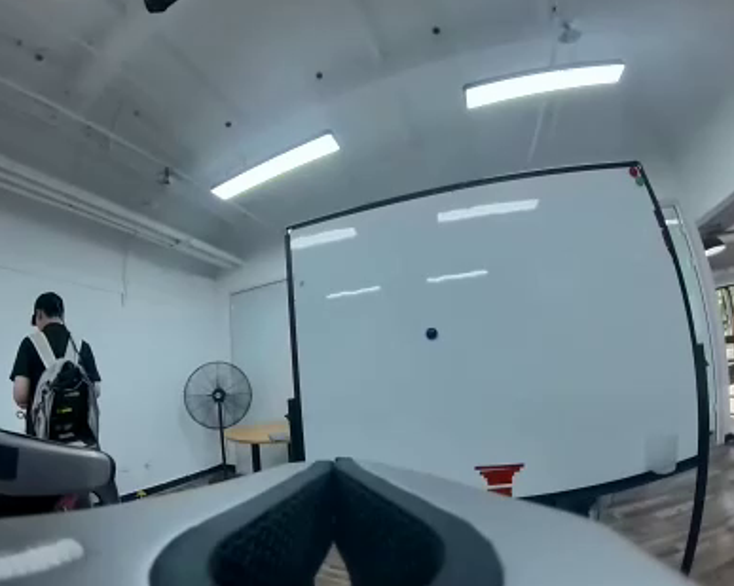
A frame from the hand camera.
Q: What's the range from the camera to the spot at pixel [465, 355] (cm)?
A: Around 70.7 cm
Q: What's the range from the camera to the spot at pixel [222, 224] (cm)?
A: Around 341.2 cm
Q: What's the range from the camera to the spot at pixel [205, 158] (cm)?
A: Around 280.8 cm
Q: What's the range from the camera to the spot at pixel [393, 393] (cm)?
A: Around 72.6 cm
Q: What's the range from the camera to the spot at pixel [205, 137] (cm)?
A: Around 255.1 cm
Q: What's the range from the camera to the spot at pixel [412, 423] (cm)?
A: Around 69.7 cm
